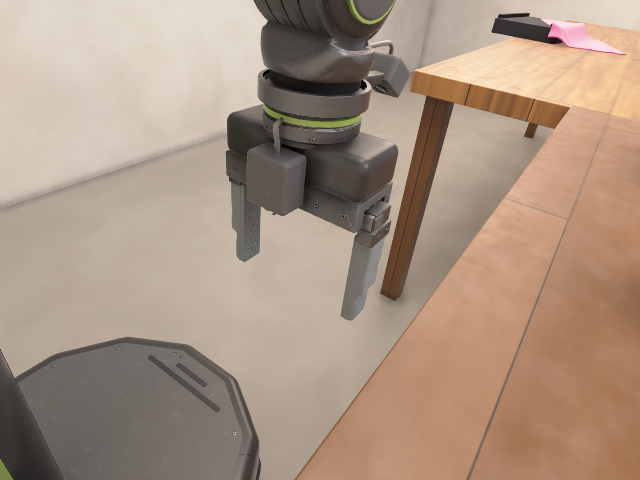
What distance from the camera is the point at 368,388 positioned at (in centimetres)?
25.1

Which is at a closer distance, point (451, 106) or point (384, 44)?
point (384, 44)

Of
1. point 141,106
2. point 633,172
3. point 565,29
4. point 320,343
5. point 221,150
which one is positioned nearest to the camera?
point 633,172

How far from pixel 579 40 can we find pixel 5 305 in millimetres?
2301

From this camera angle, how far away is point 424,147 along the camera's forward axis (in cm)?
114.7

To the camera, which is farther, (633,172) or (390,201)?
(390,201)

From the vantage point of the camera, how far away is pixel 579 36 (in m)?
1.755

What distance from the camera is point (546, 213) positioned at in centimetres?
46.0

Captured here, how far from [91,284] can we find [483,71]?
1.330m

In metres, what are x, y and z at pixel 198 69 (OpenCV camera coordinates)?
(-0.636, -0.892, 2.201)

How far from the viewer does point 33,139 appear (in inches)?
65.99

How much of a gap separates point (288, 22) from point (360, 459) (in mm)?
234

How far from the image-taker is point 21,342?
3.797 ft

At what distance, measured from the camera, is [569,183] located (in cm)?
53.4

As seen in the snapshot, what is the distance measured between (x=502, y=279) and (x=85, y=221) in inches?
66.75

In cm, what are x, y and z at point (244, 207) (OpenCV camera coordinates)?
(-6.0, -2.6, 33.3)

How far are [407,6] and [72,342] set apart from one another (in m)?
3.882

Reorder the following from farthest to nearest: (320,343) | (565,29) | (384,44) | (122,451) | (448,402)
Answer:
(565,29) > (320,343) > (122,451) > (384,44) > (448,402)

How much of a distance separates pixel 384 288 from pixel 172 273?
28.86 inches

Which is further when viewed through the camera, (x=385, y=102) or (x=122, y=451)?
(x=385, y=102)

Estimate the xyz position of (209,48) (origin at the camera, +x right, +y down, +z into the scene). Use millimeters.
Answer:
(-580, -1004, 2206)

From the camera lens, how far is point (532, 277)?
35.9 centimetres

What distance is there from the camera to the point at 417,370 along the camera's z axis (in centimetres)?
26.6
